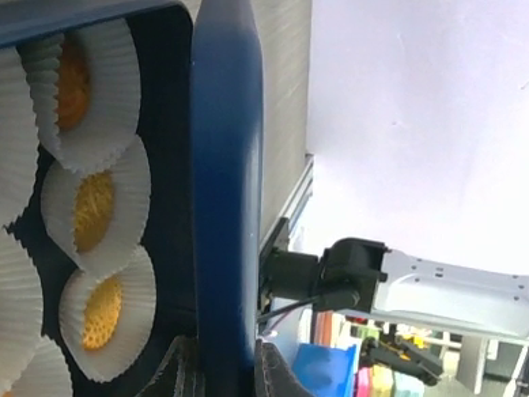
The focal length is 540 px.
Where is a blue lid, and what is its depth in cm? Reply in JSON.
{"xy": [226, 53], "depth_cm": 9.0}
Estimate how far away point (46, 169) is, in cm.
25.1
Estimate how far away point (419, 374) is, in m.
1.617
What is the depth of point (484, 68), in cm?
77.0
